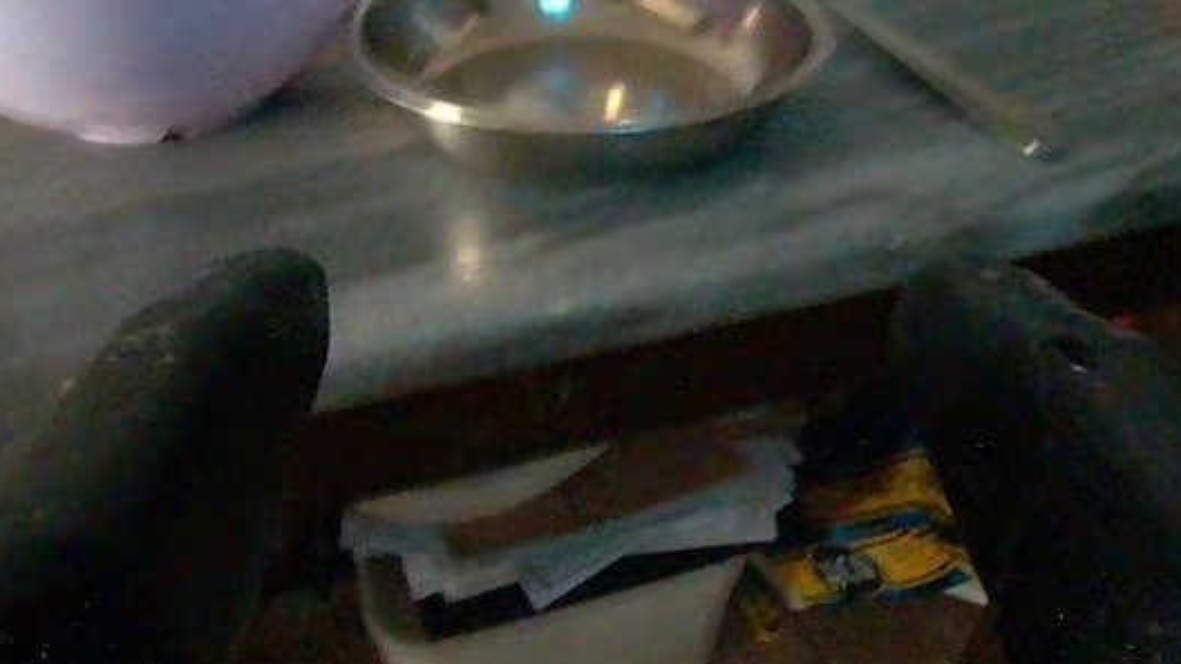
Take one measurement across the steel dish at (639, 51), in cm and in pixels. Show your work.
Real size ≈ 13.3 cm
Edges: (357, 66), (830, 42)
Apparent size = √((830 − 357)² + (66 − 42)²) = 474 px
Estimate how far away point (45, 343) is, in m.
0.204
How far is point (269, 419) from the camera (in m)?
0.083
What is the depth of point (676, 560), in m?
0.744
